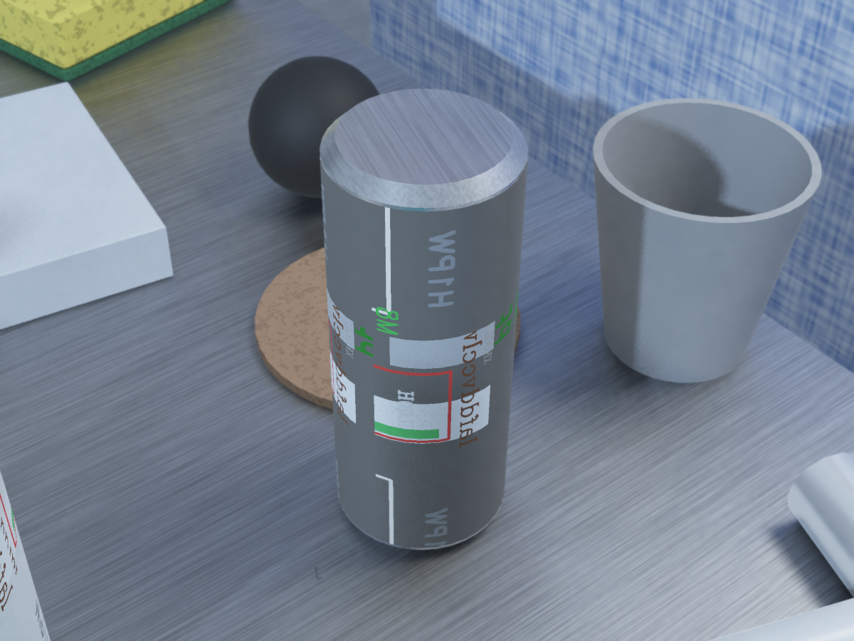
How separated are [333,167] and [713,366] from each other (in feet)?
0.611

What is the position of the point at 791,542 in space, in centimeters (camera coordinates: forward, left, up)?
(40.2, -11.3, -6.8)

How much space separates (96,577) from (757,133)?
26.2 cm

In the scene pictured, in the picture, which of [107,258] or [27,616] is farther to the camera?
[107,258]

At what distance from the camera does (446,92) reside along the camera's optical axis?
34.4cm

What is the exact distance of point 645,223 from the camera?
1.342 feet

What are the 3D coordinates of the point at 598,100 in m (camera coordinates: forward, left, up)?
(0.792, -0.105, 0.134)

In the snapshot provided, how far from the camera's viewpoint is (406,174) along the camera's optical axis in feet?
1.033

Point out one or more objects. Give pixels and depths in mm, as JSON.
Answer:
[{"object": "cup", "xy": [687, 263], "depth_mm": 413}]

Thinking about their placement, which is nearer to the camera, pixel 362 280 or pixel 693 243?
pixel 362 280

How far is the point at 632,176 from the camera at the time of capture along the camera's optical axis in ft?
1.507

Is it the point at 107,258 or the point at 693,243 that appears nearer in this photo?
the point at 693,243

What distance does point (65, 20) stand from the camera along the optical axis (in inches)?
23.30

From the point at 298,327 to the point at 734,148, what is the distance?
0.548ft

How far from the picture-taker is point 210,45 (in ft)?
2.090

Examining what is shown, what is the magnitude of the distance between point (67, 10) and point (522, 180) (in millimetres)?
345

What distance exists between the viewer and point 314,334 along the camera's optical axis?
468 mm

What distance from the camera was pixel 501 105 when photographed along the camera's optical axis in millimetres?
875
